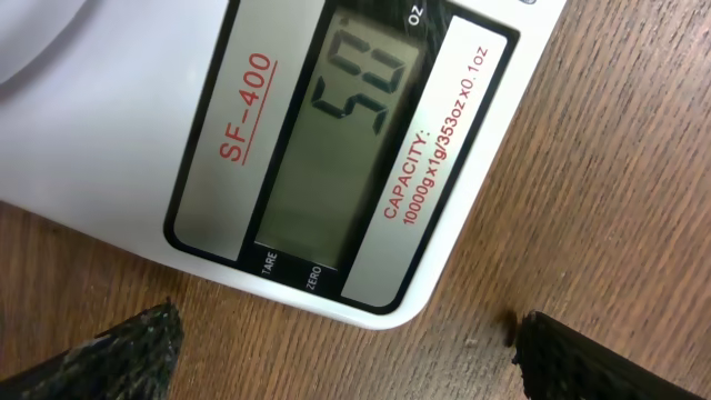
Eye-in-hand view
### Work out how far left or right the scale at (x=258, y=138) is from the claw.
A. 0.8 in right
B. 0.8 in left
B

